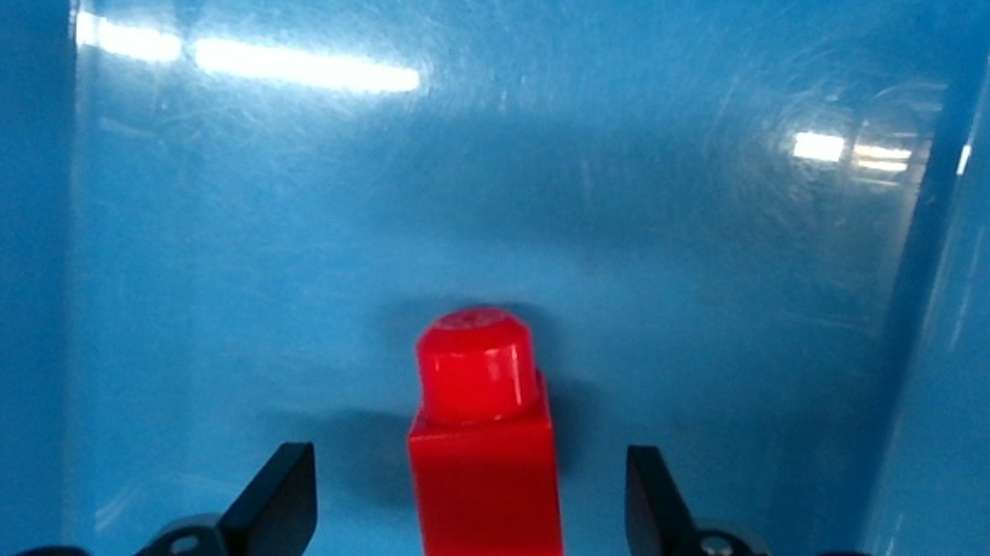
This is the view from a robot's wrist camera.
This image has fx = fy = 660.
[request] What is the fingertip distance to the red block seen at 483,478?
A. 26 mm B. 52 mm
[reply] A. 26 mm
